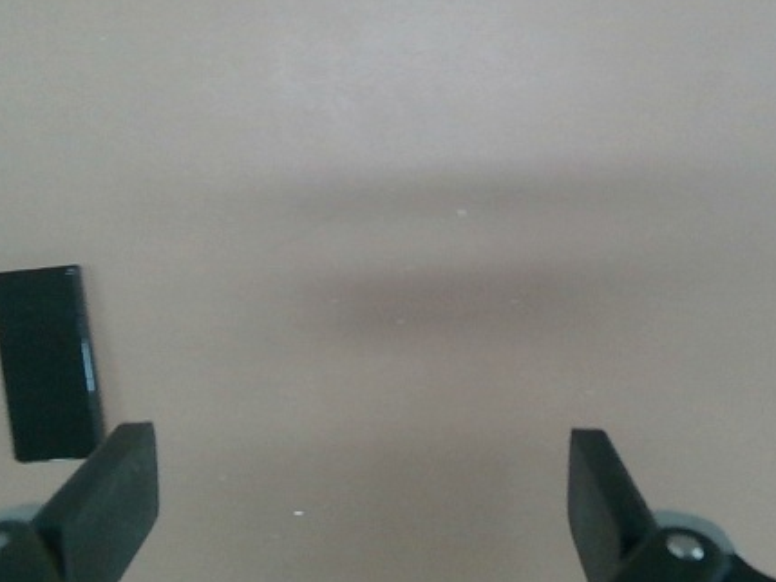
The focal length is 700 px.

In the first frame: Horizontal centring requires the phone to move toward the right.
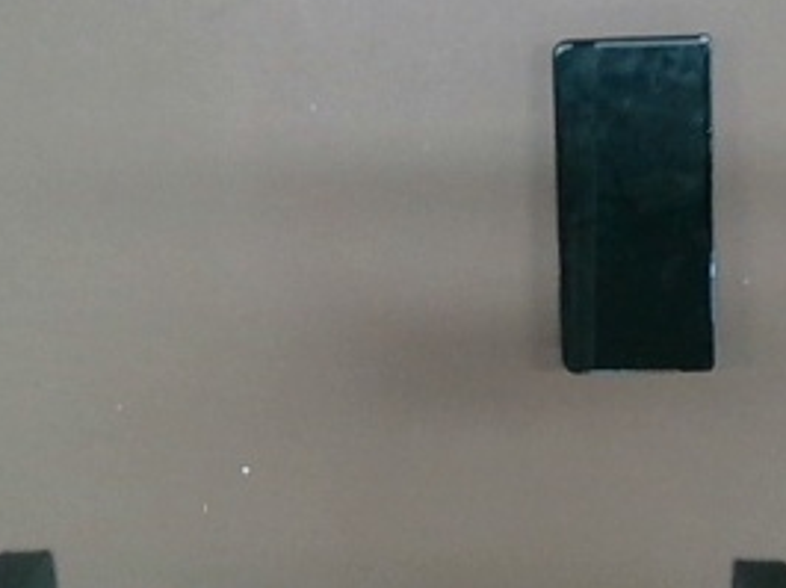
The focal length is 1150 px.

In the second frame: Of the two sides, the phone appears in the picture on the right.
